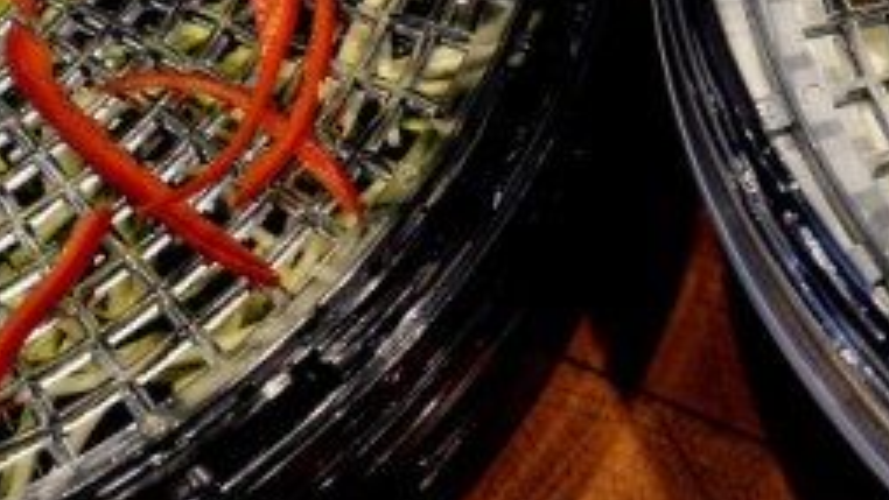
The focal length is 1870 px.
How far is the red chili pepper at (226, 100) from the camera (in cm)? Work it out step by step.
Edge pixels: (108, 86), (362, 212)
Actual size ≈ 4.9 cm
Size in pixels = √((362 - 108)² + (212 - 86)²) = 284 px
Distance = focal length × actual size / size in pixels = 1870 × 4.9 / 284 = 32.3 cm
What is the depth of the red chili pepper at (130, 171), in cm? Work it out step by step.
Edge pixels: (6, 29), (263, 288)
Actual size ≈ 6.2 cm
Size in pixels = √((263 - 6)² + (288 - 29)²) = 365 px
Distance = focal length × actual size / size in pixels = 1870 × 6.2 / 365 = 31.8 cm
